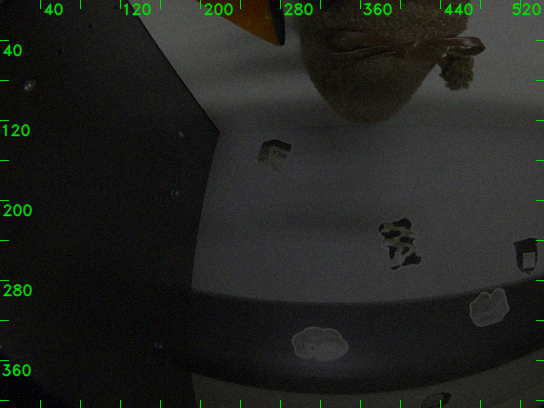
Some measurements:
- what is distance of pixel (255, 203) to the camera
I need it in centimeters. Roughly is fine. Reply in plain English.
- Roughly 28 centimeters.
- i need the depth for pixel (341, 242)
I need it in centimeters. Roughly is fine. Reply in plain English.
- About 24 centimeters.
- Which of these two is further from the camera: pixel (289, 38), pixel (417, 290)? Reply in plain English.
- Pixel (417, 290), I'd say.
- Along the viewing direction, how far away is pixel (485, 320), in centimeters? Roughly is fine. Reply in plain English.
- It's roughly 16 centimeters from the lens.
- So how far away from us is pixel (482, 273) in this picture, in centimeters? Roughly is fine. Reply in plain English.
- About 18 centimeters from the camera.
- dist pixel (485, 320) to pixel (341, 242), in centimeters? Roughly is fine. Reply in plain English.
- Roughly 18 centimeters.
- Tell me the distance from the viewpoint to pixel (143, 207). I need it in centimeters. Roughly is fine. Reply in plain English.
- Around 19 centimeters.
